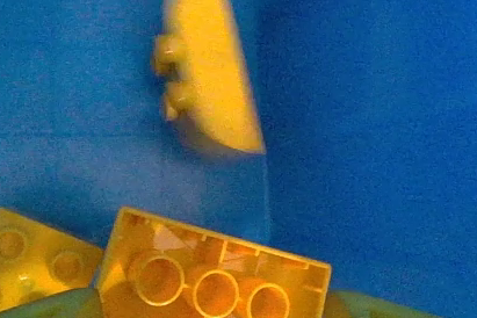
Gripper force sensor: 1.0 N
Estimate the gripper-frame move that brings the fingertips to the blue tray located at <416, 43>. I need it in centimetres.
4.9 cm to the right, 4.6 cm up, 4.2 cm forward

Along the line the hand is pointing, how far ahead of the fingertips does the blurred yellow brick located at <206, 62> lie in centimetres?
8.4 cm

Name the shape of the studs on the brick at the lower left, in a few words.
Round

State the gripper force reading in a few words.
1.0 N

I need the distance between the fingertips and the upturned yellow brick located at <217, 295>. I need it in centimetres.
2.7 cm

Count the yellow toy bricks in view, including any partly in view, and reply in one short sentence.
There are three yellow toy bricks in view.

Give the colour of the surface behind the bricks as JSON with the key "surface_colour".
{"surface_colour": "blue"}

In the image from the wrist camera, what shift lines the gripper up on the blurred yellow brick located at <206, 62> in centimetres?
0.3 cm to the left, 2.9 cm up

